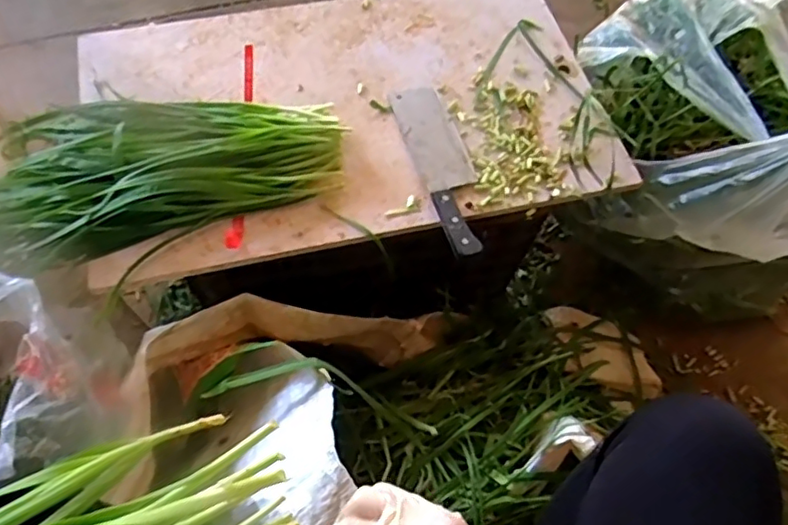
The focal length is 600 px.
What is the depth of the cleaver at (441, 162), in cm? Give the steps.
Edge pixels: (408, 90), (480, 252)
Actual size ≈ 21.6 cm
Apparent size = √((480 − 408)² + (252 − 90)²) = 177 px
Distance from the camera = focal length × actual size / apparent size = 600 × 21.6 / 177 = 73.2 cm
